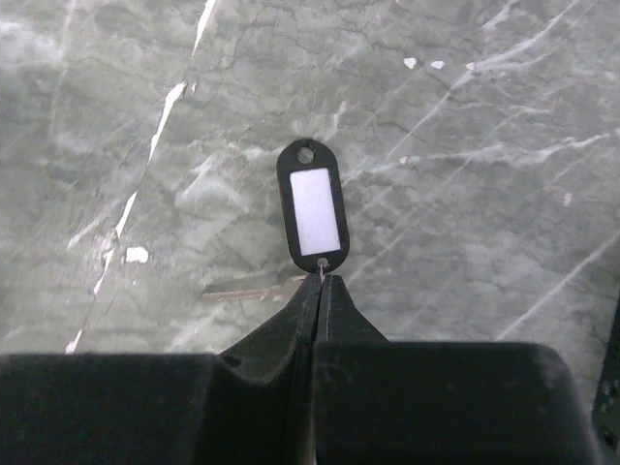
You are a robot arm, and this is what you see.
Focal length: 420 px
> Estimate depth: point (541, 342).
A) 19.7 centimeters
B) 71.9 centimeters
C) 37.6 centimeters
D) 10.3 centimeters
A) 19.7 centimeters
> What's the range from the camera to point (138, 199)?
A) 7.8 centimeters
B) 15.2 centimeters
B) 15.2 centimeters
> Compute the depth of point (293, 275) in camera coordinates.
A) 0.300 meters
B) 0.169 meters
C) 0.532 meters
B) 0.169 meters
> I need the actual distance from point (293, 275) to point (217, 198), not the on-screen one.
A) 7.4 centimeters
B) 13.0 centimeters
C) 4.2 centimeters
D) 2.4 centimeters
C) 4.2 centimeters
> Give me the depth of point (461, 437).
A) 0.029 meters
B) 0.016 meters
A) 0.029 meters
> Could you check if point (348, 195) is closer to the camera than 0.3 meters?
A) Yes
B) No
A) Yes
